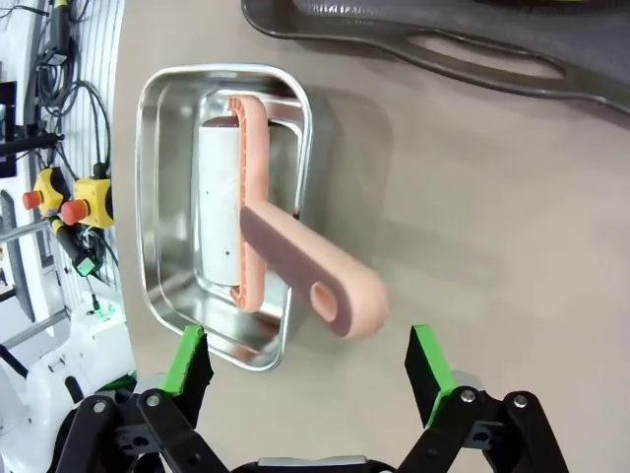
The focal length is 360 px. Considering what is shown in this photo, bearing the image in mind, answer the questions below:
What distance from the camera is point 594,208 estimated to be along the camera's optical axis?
0.16m

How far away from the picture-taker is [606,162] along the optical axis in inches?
5.80

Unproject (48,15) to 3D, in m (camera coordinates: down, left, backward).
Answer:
(-0.518, 0.611, -0.518)

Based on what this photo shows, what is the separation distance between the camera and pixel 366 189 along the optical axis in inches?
8.46

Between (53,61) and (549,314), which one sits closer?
(549,314)

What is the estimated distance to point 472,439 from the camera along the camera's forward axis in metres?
0.09

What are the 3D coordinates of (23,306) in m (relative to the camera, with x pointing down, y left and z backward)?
(0.213, 0.973, -0.880)

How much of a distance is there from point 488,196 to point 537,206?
3.0 centimetres

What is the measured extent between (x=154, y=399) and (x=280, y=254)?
82 mm

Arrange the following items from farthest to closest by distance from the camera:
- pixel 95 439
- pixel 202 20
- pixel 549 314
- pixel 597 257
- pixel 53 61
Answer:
1. pixel 53 61
2. pixel 202 20
3. pixel 549 314
4. pixel 597 257
5. pixel 95 439

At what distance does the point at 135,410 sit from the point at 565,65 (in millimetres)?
241

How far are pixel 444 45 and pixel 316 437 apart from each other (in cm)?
33.0

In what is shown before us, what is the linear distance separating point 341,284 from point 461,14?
0.537ft

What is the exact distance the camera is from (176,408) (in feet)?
0.28

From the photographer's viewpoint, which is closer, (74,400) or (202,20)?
(202,20)

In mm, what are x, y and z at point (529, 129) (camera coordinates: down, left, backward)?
(-62, -116, -164)

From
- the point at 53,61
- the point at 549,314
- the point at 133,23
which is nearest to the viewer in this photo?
the point at 549,314

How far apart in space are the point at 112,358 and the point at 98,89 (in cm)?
49.6

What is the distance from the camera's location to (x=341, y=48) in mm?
194

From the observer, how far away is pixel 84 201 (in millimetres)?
496

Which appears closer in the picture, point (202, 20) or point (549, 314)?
point (549, 314)

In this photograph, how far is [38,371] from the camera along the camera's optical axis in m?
0.46

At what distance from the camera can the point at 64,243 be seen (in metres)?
0.60
